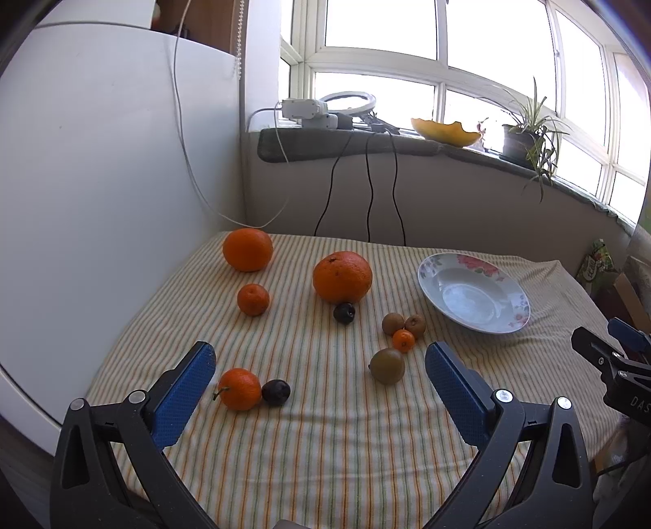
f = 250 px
what is distance of the point at 317,370 to the camera
229 mm
what is distance of the point at 442,185 to the camera
527 mm
what is distance of the point at 329,118 to the camera
502 mm
what is distance of the point at 234,62 to the camera
397 mm
what is distance of the point at 365,382 to the camera
217 mm
what is distance of the point at 250,157 to the camera
551 mm
